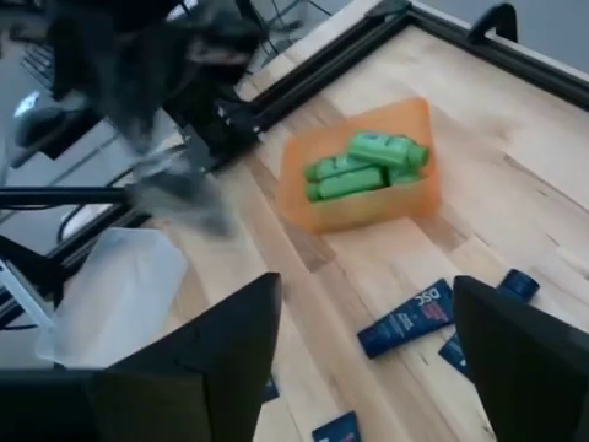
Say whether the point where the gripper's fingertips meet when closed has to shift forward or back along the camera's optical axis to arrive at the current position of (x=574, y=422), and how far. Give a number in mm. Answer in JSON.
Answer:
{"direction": "back", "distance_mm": 52}

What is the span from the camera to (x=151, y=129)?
0.234 meters

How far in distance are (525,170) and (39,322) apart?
0.693 metres

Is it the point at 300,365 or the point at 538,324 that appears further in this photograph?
the point at 300,365

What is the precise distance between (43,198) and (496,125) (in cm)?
63.0

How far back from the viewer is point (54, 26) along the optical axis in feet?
0.723

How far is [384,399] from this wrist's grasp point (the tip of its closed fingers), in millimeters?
297

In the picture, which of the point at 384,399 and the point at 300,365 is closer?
the point at 384,399

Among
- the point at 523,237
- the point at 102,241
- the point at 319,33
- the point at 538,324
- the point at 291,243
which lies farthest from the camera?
the point at 319,33

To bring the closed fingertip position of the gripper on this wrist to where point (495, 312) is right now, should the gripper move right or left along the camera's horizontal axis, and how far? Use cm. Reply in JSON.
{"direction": "right", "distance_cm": 2.1}

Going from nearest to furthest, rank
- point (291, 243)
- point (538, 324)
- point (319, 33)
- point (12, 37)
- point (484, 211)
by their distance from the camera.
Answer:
point (538, 324), point (12, 37), point (484, 211), point (291, 243), point (319, 33)

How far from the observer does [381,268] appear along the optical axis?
0.434 meters

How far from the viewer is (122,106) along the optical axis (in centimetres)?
23.1

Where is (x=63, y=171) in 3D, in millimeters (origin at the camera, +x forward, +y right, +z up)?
(3025, -1672, 362)

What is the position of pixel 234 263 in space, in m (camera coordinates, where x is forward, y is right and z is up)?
(0.542, -0.078, -0.057)

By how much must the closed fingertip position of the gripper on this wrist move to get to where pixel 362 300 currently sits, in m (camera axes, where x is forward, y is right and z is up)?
(0.316, 0.054, -0.067)

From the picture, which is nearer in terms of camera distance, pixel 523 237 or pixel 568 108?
pixel 523 237

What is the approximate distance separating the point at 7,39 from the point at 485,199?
1.373 ft

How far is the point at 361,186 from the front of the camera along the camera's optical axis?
1.545 ft

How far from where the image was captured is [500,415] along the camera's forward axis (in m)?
0.077

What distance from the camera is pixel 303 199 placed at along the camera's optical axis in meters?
0.504

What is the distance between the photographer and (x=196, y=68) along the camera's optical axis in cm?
29.9

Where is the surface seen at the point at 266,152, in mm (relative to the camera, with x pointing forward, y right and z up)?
(639, -42, 109)

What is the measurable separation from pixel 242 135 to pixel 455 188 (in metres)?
0.359

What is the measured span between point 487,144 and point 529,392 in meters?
0.448

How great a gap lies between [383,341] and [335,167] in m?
0.231

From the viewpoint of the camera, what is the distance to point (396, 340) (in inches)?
14.27
